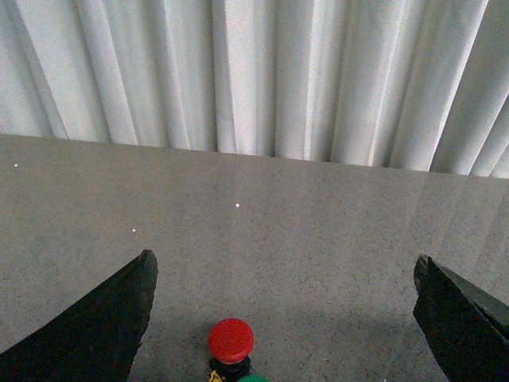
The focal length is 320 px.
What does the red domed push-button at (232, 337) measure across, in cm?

about 3.8 cm

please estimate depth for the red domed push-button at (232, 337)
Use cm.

about 26.2 cm

